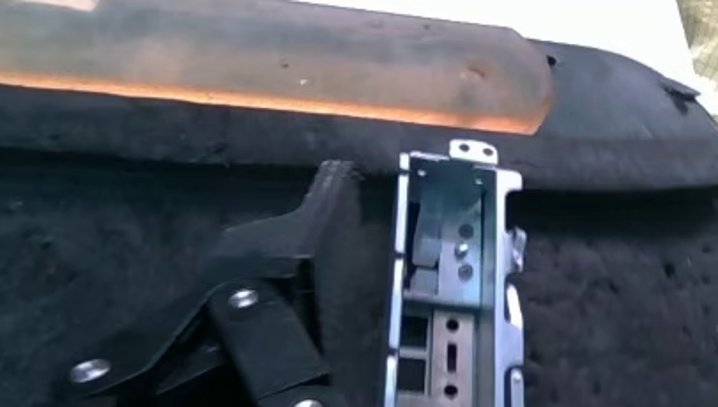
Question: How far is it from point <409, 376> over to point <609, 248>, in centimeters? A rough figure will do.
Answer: 8

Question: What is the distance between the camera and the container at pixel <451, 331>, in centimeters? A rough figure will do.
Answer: 21

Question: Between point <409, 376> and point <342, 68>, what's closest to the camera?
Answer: point <409, 376>

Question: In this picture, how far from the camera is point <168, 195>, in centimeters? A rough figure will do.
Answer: 22

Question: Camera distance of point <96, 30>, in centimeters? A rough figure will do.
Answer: 25

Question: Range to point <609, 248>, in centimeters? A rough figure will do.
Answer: 23

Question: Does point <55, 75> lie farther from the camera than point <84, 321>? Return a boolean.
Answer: true

